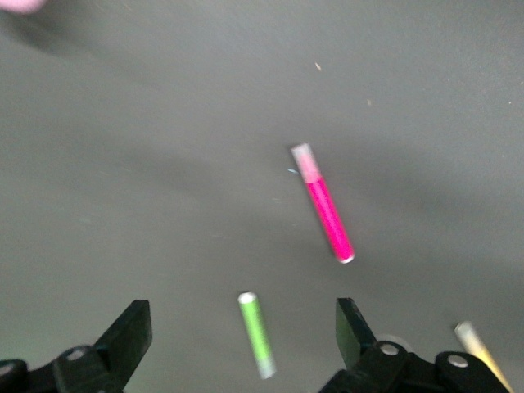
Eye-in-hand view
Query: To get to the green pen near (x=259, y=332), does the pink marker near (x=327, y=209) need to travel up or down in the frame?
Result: down
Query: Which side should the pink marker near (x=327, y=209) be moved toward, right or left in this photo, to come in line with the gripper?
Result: left
